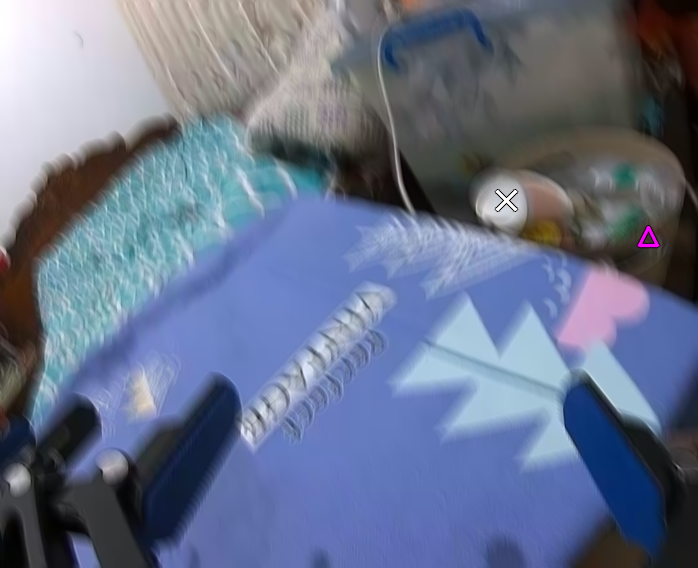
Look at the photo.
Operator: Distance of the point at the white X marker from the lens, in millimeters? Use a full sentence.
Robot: The distance from the camera to the point at the white X marker comes out to 315 millimeters.
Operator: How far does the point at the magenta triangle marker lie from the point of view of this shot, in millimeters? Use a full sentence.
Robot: From the lens, the point at the magenta triangle marker is about 257 millimeters away.
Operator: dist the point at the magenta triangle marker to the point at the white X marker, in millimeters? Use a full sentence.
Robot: The point at the white X marker lies at a distance from the point at the magenta triangle marker of about 131 millimeters.
